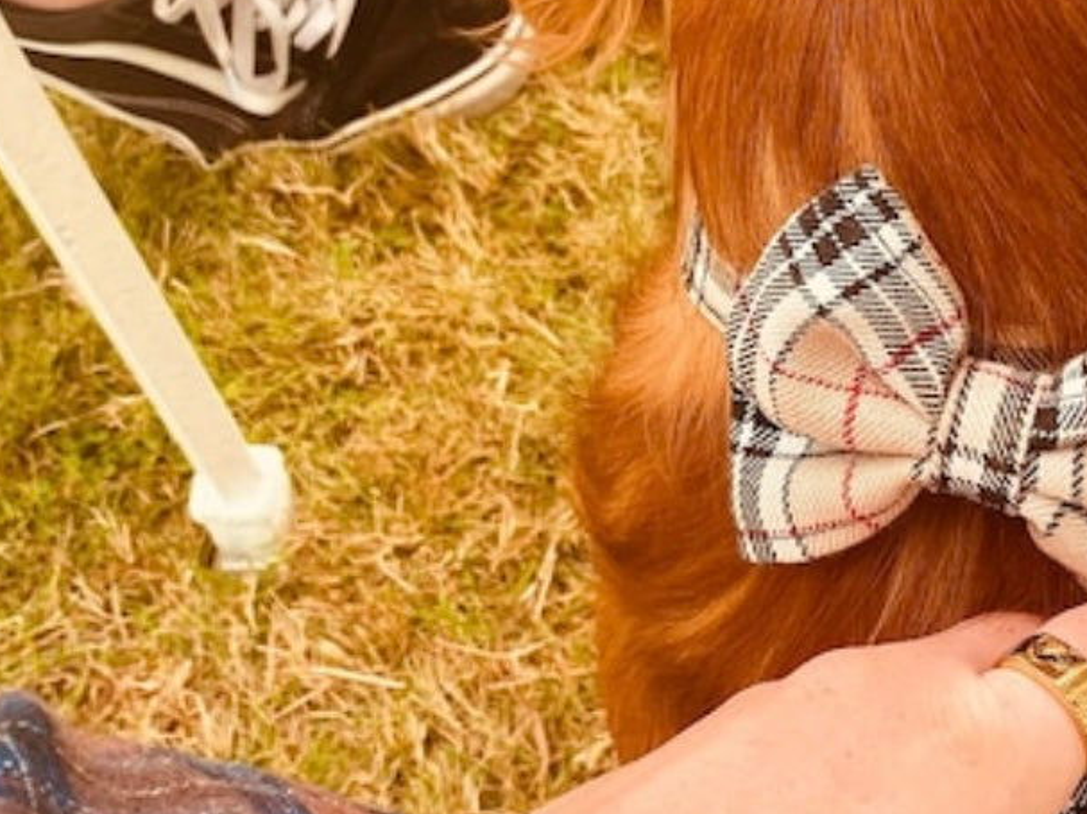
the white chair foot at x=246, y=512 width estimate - 34 millimeters
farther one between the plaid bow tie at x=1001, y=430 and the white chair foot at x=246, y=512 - The white chair foot
